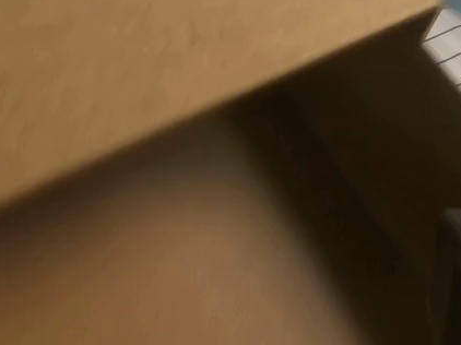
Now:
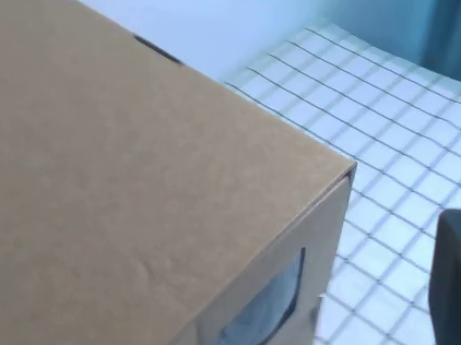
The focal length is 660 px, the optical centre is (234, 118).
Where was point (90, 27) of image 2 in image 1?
out of view
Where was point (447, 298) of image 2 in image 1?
on the gripper
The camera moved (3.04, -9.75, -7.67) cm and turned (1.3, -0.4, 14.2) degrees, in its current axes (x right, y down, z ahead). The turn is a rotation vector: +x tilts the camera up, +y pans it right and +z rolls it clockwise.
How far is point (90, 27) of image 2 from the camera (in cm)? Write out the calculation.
Match in image 1: out of view, so can't triangulate
Depth by eye ≈ 52.4 cm
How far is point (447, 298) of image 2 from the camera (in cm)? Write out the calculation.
Match in image 1: it moves with the camera, so can't triangulate
Depth by eye ≈ 10.8 cm
